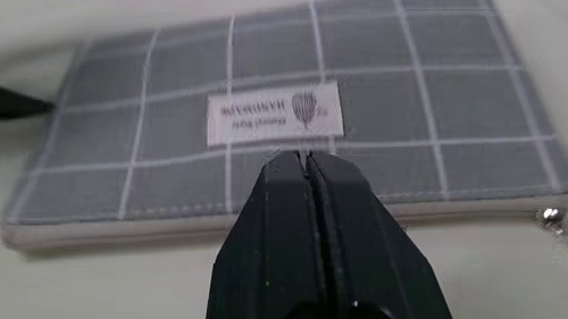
| object length the label seen at <273, 117> | 5 centimetres |
| estimated depth of the label seen at <273, 117> | 18 centimetres |
